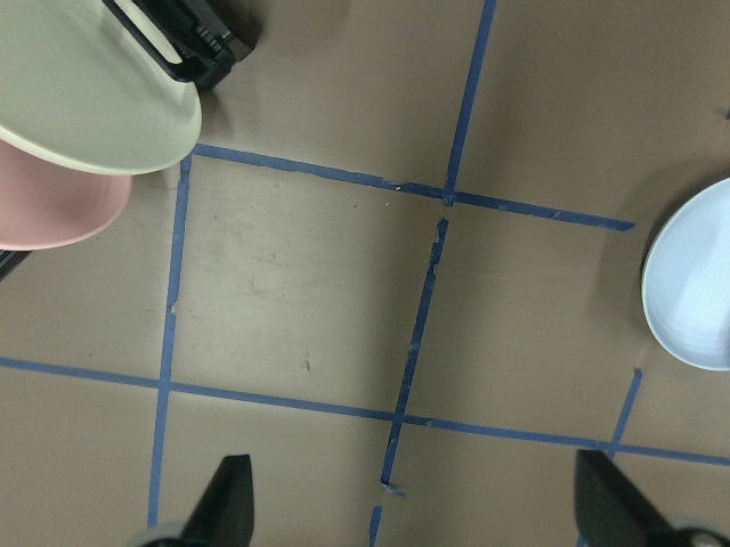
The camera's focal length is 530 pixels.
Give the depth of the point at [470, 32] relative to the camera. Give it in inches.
about 18.1 inches

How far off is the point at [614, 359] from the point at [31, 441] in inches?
about 24.1 inches

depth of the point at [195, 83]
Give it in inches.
about 17.3 inches

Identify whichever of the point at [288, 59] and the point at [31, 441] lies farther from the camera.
the point at [31, 441]

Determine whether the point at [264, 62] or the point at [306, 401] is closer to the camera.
the point at [264, 62]

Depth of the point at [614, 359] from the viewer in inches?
about 21.8 inches

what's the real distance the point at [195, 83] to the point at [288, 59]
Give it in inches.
about 3.2 inches

